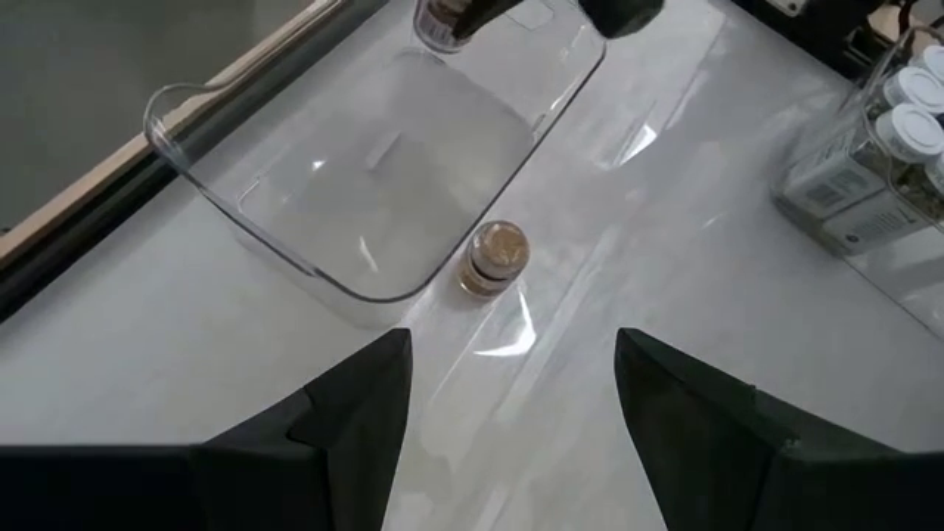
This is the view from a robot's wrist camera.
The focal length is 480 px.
When the lid at (909, 132) is moved to the spice jar at (496, 255), does it go right or left in the photo?
Answer:
Left
Does the spice jar at (496, 255) need to move down or up in the image so that it reaches the lid at (909, 132)?
Answer:
Up
